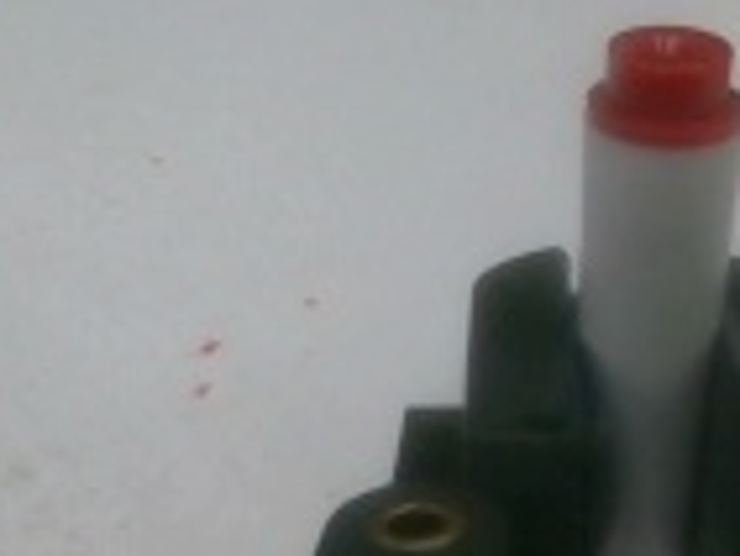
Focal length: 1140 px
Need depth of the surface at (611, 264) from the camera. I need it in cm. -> It's 8.4 centimetres away.
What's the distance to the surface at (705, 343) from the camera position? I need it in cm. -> Depth: 8.6 centimetres.
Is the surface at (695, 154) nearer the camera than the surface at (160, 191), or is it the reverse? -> The surface at (695, 154) is the nearer one.
